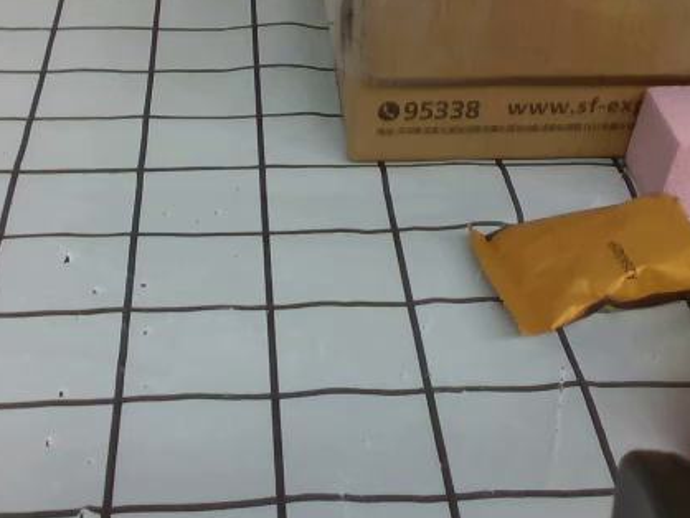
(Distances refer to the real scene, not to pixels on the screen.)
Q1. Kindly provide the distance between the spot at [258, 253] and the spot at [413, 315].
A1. 64 mm

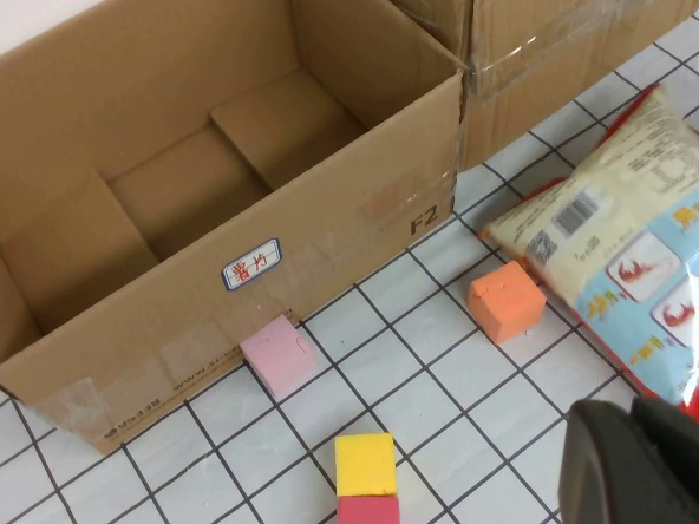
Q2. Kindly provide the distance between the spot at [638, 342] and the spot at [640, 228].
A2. 73 mm

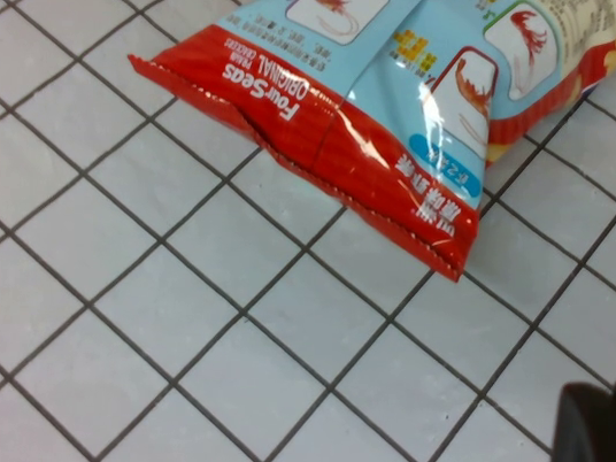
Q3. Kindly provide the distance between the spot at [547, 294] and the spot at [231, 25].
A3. 179 mm

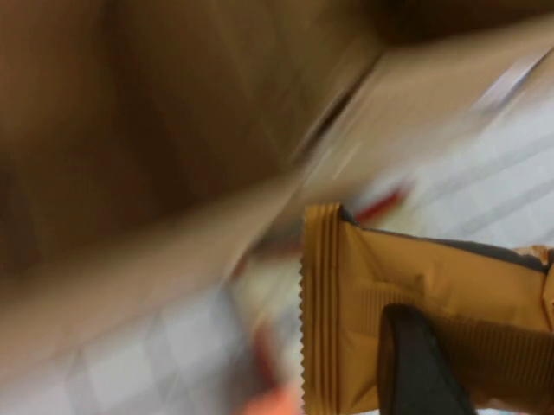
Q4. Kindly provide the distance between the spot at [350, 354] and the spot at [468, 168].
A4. 468 mm

